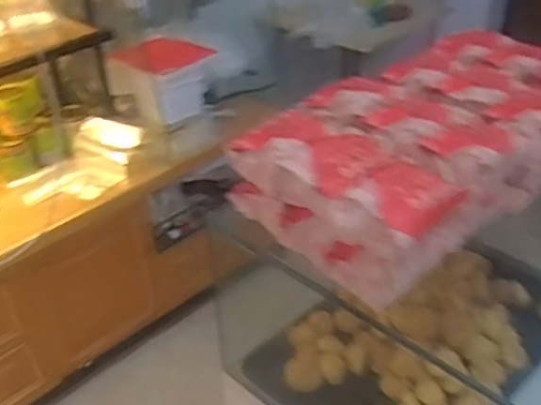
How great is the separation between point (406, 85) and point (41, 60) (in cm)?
94.2

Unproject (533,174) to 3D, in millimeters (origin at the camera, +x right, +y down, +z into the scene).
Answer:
(388, -37, 932)

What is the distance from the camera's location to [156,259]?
1.978 metres

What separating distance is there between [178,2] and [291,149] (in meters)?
1.584

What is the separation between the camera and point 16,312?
5.541 ft

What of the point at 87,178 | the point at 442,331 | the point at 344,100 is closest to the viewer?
the point at 344,100

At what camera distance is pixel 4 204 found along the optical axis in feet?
5.541

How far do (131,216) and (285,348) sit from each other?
0.871 metres

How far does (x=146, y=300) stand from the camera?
1996 millimetres

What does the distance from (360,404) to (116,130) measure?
1.164 meters

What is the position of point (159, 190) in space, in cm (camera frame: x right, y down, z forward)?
(-34.6, -2.9, 195.8)

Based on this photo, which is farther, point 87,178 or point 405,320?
point 87,178

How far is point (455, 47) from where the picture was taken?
115.7 centimetres

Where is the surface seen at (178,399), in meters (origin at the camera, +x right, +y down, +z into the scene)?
(-0.284, 0.616, 1.869)

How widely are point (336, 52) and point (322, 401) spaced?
1.700m

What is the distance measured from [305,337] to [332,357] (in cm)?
9.9

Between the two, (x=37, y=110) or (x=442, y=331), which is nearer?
(x=442, y=331)

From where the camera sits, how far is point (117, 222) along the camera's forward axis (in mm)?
1853

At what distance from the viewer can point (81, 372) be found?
196.4 cm

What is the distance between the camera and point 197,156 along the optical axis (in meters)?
1.860

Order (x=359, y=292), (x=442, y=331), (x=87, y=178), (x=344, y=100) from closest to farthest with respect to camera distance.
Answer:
(x=359, y=292) → (x=344, y=100) → (x=442, y=331) → (x=87, y=178)

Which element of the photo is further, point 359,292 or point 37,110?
point 37,110

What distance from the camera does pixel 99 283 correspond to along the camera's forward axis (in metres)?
1.880
